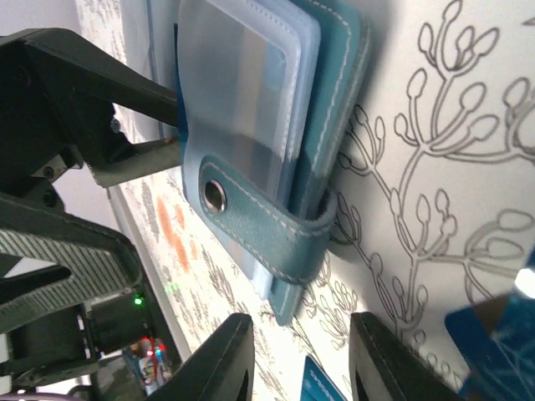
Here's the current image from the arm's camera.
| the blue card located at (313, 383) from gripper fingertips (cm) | 4.7 |
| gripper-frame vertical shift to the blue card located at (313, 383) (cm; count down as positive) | 4.3 |
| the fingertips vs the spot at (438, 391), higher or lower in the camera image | higher |
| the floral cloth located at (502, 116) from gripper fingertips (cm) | 6.9 |
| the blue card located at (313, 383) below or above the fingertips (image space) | below |
